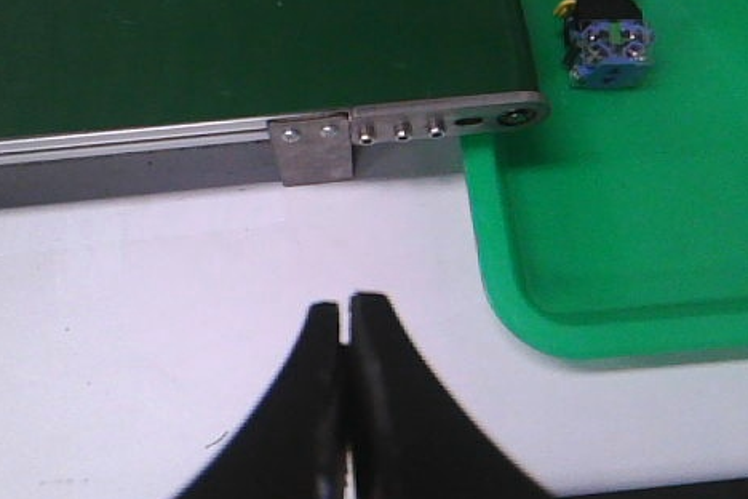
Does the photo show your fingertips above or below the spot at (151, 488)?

above

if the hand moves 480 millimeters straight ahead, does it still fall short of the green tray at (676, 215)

no

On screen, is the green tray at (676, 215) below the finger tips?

no

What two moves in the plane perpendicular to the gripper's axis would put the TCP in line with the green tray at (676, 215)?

14.8 centimeters right, then 8.6 centimeters down

